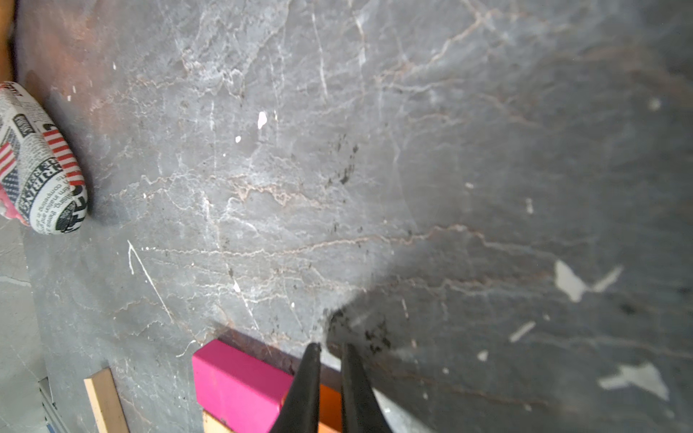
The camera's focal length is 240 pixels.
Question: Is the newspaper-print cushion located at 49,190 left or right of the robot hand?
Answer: left

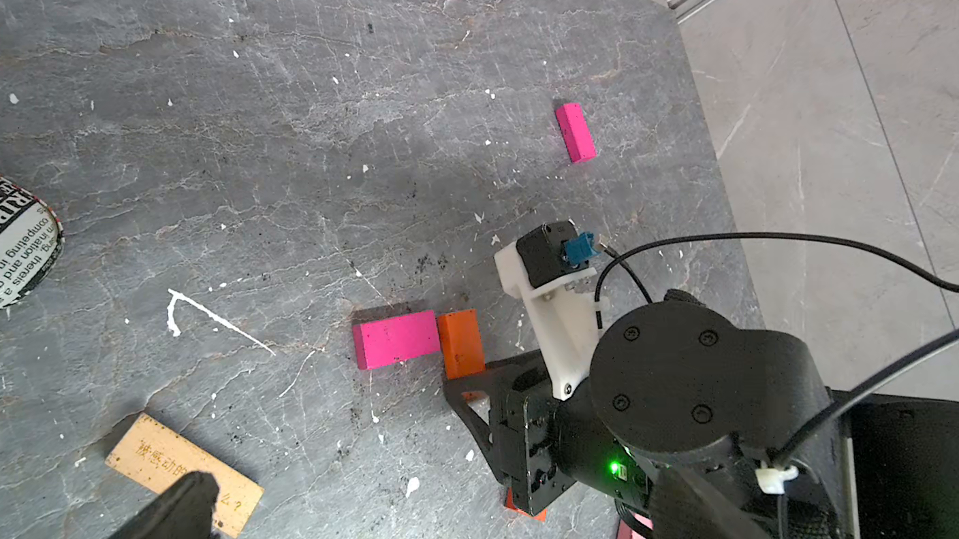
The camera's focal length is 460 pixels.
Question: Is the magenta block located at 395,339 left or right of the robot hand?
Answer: left

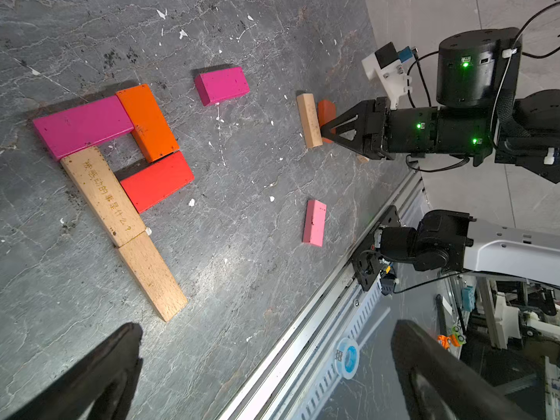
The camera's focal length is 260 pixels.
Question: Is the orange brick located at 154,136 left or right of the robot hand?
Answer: left

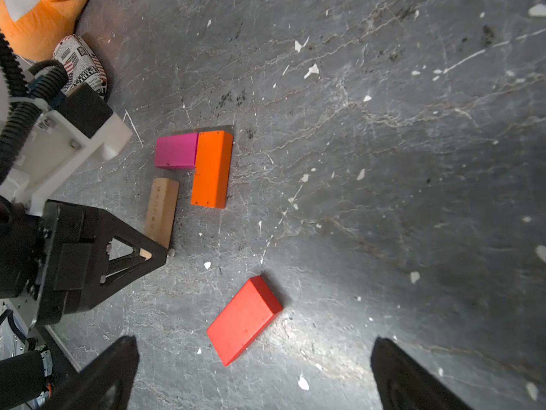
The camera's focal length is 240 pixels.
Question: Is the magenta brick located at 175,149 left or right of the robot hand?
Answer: left

